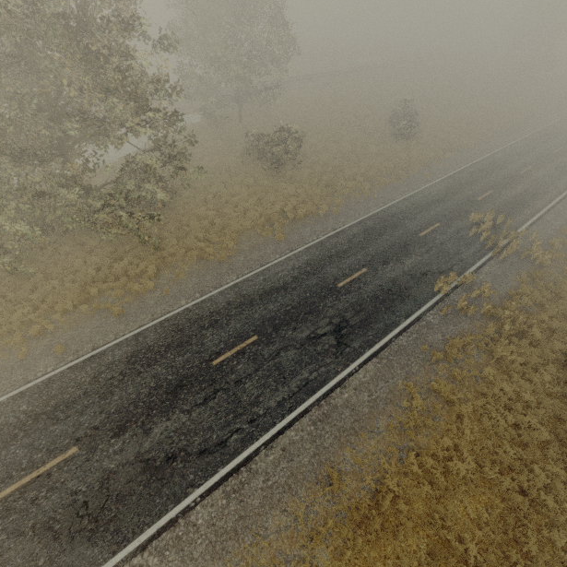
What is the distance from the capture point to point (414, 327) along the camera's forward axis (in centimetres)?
1420

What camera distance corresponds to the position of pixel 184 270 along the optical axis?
1662 cm

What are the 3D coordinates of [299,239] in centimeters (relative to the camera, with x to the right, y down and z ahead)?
(100, -282, 1873)

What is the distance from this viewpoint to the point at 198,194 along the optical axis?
72.8ft

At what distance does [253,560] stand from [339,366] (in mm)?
6804

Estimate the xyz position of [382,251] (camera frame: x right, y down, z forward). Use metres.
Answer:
(5.94, -1.94, 17.65)

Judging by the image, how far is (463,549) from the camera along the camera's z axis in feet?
28.3

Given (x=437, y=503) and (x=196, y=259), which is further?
(x=196, y=259)

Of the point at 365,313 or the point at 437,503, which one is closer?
the point at 437,503

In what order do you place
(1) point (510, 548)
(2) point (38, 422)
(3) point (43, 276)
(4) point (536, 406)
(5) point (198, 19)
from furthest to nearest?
(5) point (198, 19)
(3) point (43, 276)
(4) point (536, 406)
(2) point (38, 422)
(1) point (510, 548)

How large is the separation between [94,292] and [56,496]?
29.0 ft

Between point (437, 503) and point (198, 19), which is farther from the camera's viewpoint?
point (198, 19)

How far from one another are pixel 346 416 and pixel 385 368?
2.84 meters

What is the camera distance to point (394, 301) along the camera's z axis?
594 inches

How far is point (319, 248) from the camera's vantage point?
58.5 feet

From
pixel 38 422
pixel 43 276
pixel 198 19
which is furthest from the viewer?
pixel 198 19

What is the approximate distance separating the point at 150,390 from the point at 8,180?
39.1 ft

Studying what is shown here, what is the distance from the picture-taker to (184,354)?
12.8 meters

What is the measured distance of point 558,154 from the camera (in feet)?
91.9
